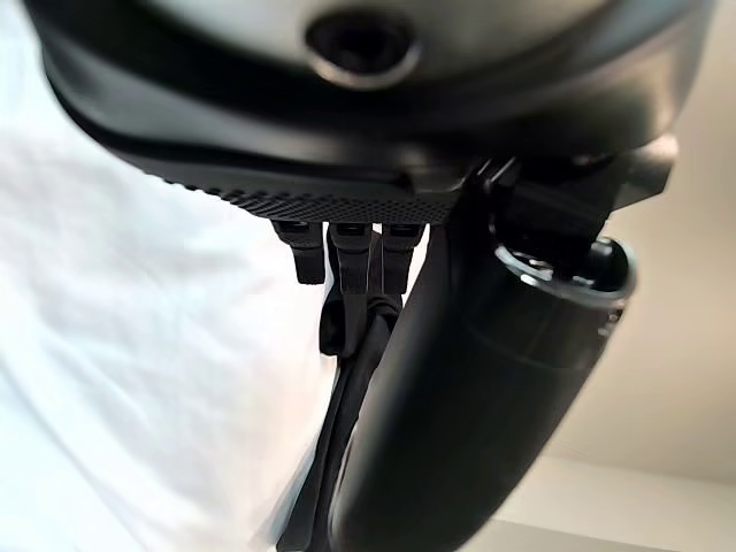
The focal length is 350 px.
How far does point (x=258, y=461) lie from the point of view of this shot?
A) 57.7cm B) 6.4cm C) 13.3cm D) 27.7cm
Answer: D
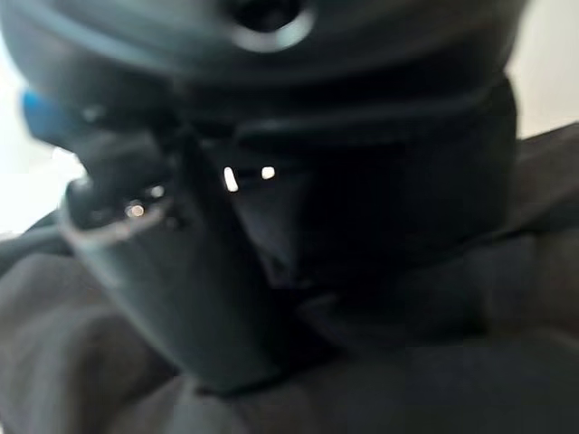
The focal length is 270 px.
How far does point (x=326, y=20) lie from the point of view of this shot?
A) 4.5cm B) 8.3cm C) 15.1cm D) 27.6cm
Answer: A
